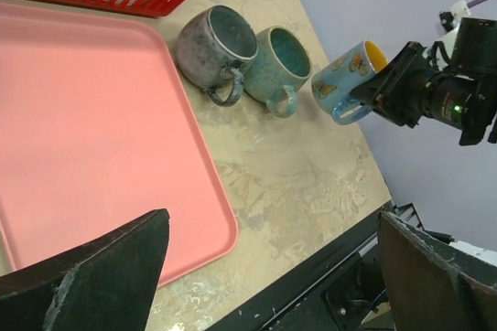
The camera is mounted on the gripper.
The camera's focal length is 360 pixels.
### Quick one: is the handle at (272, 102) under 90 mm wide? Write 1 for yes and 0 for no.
1

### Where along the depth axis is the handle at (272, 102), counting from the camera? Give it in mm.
Somewhere near 536 mm.

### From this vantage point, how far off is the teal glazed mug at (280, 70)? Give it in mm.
Its depth is about 503 mm.

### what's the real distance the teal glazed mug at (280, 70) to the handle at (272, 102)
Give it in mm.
Just about 53 mm.

